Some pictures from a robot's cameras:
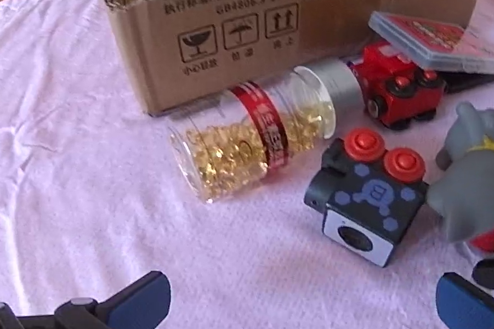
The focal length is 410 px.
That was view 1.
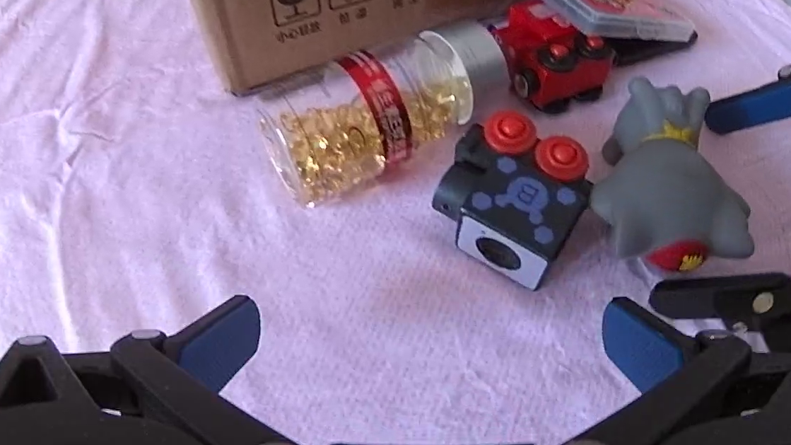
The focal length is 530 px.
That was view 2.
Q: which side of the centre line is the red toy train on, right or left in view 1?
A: right
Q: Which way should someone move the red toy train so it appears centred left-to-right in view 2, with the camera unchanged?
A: left
